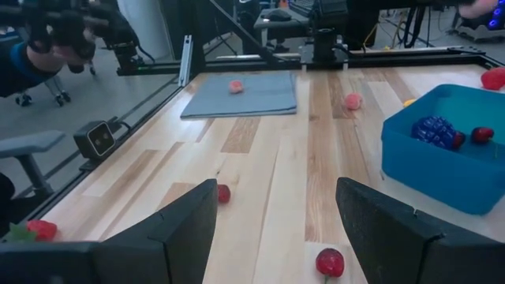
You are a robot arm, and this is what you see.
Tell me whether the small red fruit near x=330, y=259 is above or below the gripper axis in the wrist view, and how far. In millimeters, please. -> down: 112
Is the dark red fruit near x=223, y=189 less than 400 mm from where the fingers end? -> yes
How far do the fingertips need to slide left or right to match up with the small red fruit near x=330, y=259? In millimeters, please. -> right: 54
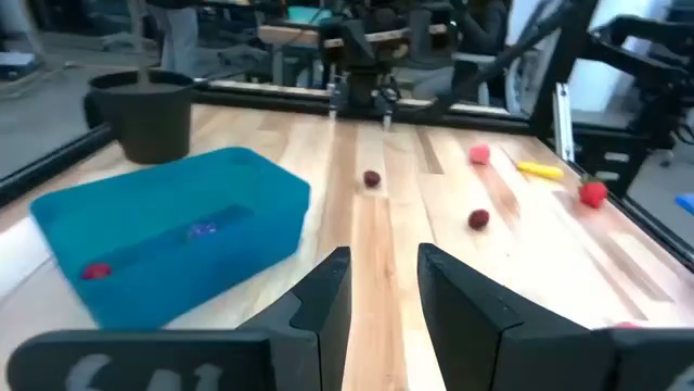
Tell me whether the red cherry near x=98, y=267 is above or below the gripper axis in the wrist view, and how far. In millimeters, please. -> down: 95
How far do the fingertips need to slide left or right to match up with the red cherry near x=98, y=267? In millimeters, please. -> left: 218
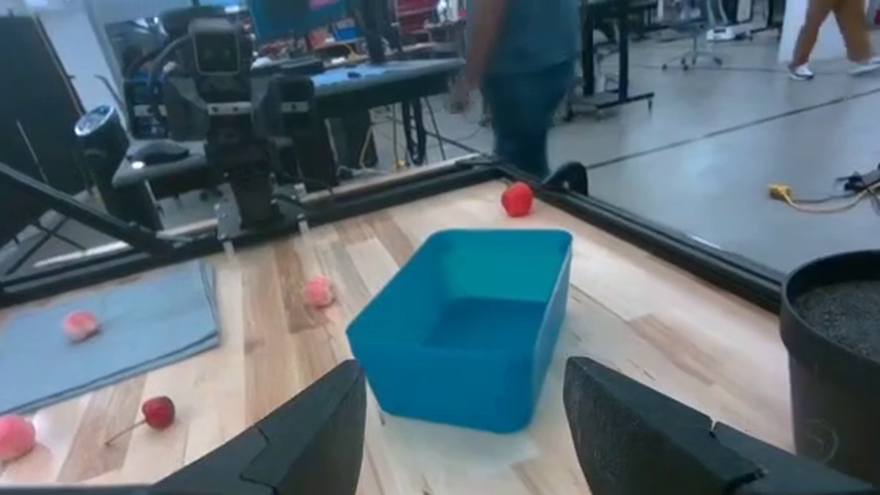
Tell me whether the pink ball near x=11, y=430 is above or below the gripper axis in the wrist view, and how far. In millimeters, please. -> down: 179
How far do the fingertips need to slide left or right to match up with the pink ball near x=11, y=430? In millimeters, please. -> left: 316
